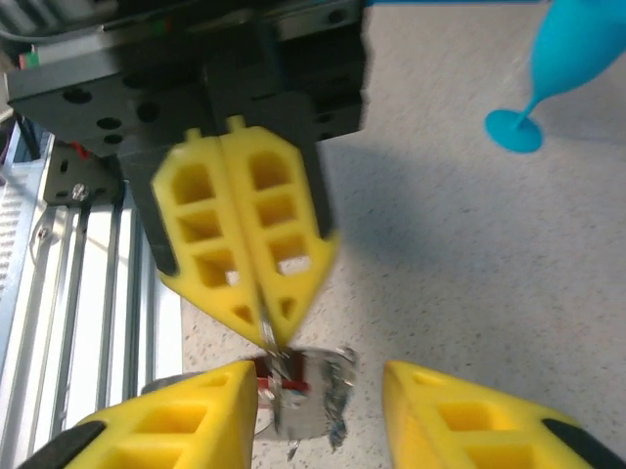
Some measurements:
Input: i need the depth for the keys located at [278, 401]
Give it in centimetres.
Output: About 11.2 centimetres.
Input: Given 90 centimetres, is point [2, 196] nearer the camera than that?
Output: Yep.
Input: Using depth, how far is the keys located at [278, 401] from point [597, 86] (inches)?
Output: About 25.8 inches.
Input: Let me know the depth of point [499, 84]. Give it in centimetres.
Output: About 52.5 centimetres.
